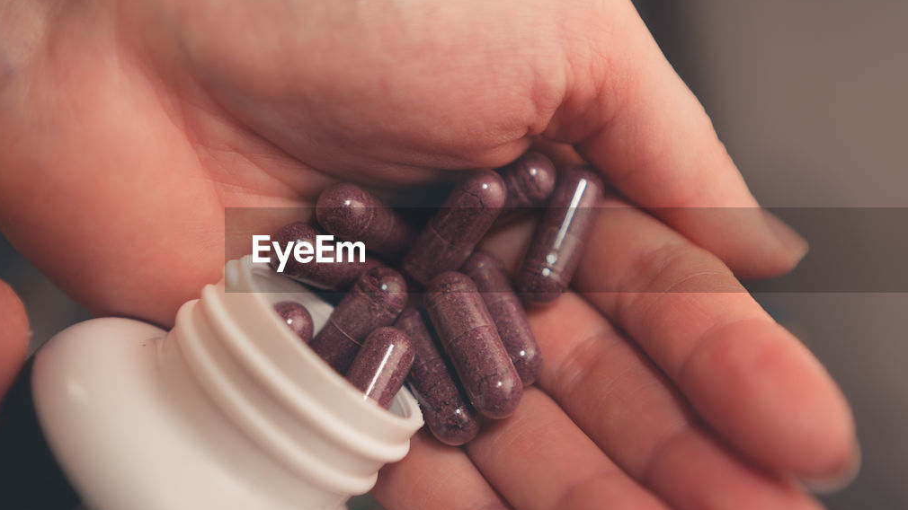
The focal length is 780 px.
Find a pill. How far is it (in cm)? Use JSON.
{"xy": [472, 343], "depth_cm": 11.5}
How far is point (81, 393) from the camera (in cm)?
9.0
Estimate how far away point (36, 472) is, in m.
0.088
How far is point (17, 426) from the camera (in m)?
0.090
